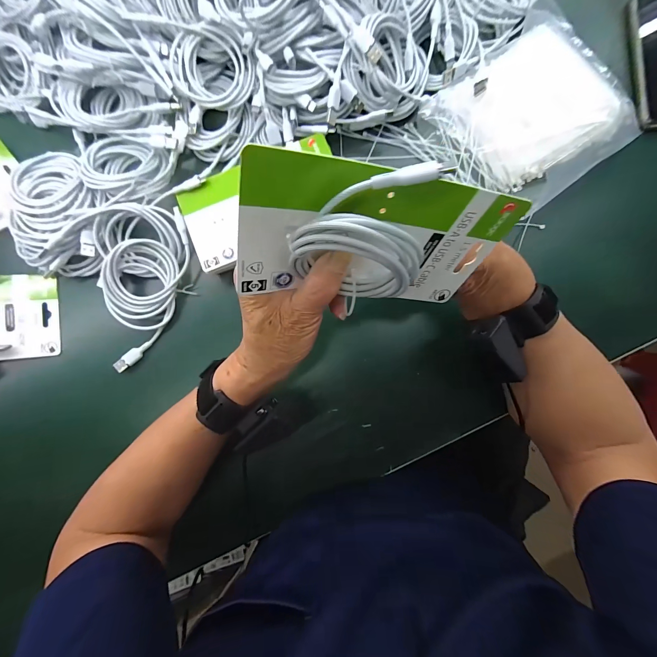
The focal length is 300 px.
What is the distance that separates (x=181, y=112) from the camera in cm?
35.2

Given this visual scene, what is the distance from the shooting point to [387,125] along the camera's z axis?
354 millimetres

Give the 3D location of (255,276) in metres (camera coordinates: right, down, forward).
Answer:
(-0.049, -0.035, 0.203)

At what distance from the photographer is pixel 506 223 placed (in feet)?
0.653

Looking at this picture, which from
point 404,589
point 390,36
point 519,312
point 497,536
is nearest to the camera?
point 404,589

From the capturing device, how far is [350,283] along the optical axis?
0.706 feet

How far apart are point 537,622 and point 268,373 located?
23.7 cm

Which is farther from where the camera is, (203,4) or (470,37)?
(470,37)

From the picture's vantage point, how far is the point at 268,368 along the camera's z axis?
0.240 meters

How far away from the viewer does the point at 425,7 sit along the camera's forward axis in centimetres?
32.4

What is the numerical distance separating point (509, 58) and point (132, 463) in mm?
564

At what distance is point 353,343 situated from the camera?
384 mm

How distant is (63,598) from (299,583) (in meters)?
0.181

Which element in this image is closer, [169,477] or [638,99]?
[169,477]

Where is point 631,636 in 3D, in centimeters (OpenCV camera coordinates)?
(18.4, 18.7, 18.1)

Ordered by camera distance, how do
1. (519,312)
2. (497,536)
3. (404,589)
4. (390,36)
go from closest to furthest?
(404,589) < (519,312) < (497,536) < (390,36)

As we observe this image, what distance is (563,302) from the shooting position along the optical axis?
0.492 meters

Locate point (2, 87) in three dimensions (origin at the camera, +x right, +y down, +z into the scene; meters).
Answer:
(-0.388, -0.287, 0.355)

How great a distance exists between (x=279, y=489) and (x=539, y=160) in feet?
1.527

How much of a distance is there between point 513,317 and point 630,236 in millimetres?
320

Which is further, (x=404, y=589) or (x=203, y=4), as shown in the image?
(x=203, y=4)

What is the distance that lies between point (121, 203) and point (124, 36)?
168 mm

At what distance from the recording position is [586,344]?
27.4cm
